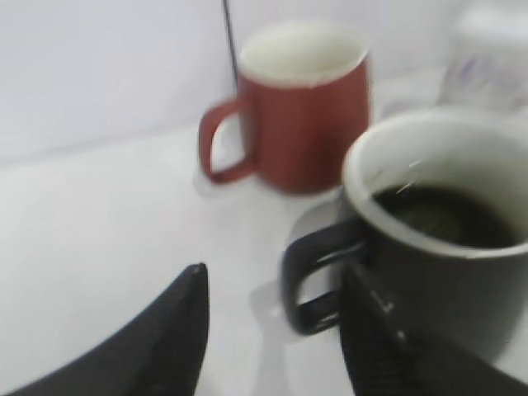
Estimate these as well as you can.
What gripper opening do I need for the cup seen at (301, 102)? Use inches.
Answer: 3.5in wide.
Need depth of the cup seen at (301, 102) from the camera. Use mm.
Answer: About 228mm.
